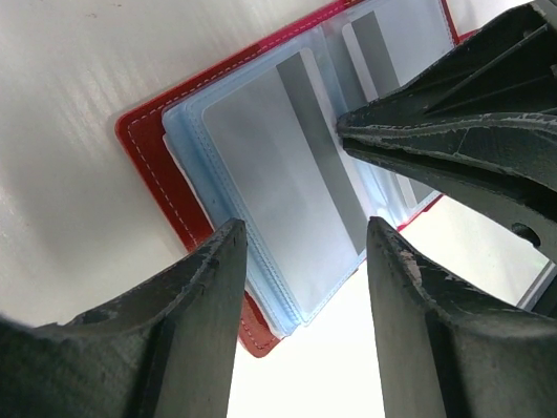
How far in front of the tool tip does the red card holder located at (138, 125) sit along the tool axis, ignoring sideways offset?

approximately 1.7 cm

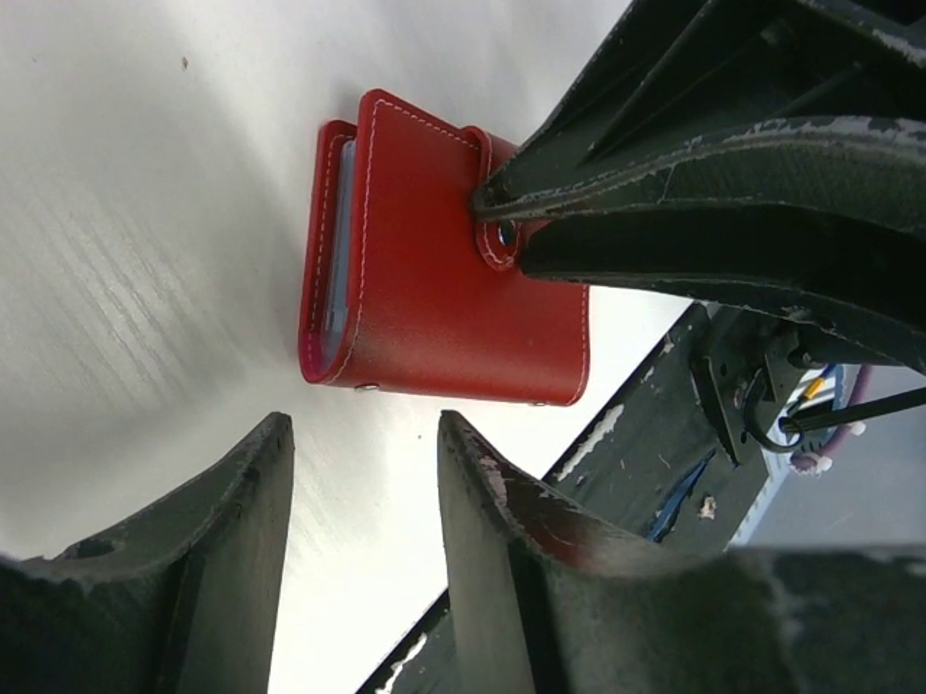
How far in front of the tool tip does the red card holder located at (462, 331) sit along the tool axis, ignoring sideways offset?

approximately 3.4 cm

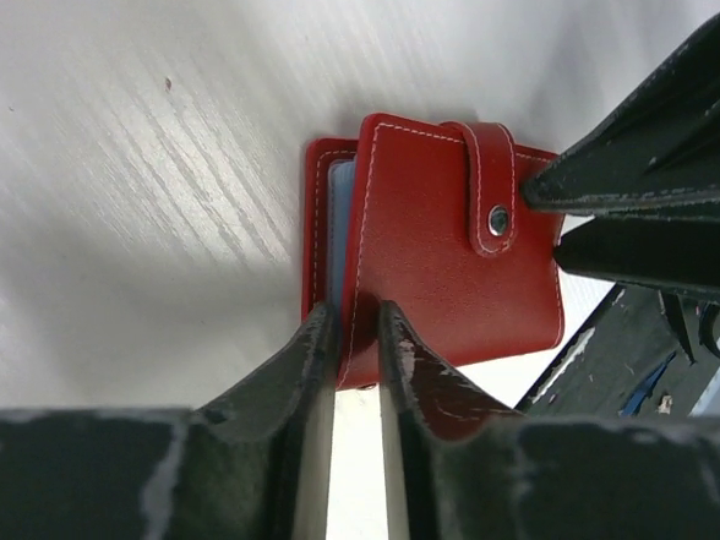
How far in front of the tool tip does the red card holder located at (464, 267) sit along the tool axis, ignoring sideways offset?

approximately 1.8 cm

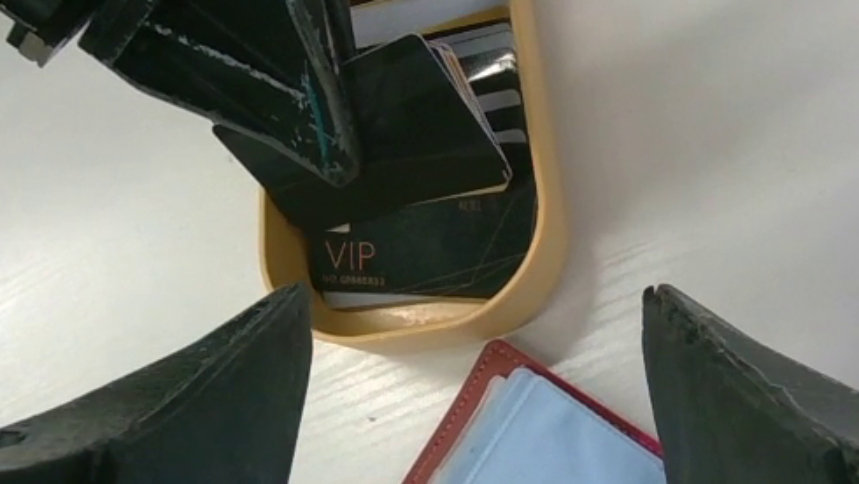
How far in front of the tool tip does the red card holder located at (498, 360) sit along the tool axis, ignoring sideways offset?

approximately 4.6 cm

